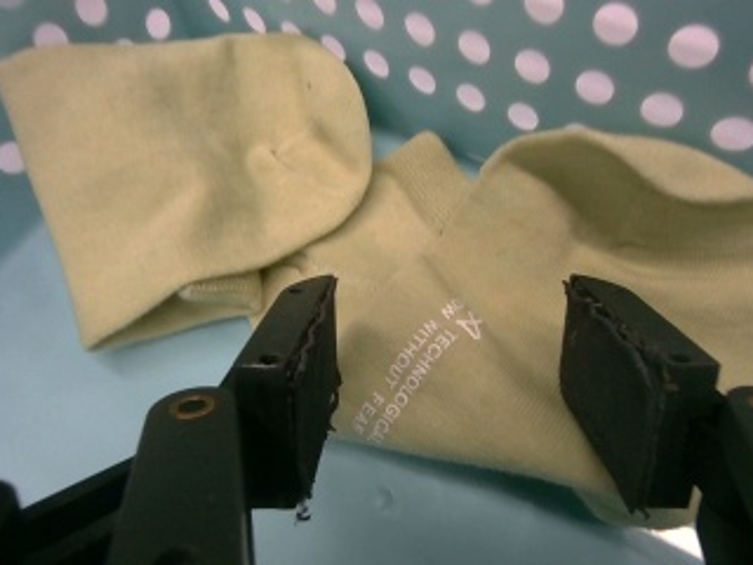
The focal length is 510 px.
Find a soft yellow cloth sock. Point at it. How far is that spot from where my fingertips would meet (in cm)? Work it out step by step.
Where the fingertips would meet: pixel (448, 312), depth ≈ 11.2 cm
Soft yellow cloth sock: pixel (196, 140), depth ≈ 13.4 cm
Forward = object depth − fingertip depth = 13.4 − 11.2 = 2.2 cm
Right of the fingertips ≈ -6.5 cm
Down from the fingertips ≈ -4.4 cm
Total distance = √(forward² + right² + down²) = √(2.2² + (-6.5)² + (-4.4)²) = 8.2 cm
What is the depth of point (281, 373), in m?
0.068
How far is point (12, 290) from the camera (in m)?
0.146
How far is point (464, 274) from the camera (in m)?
0.119
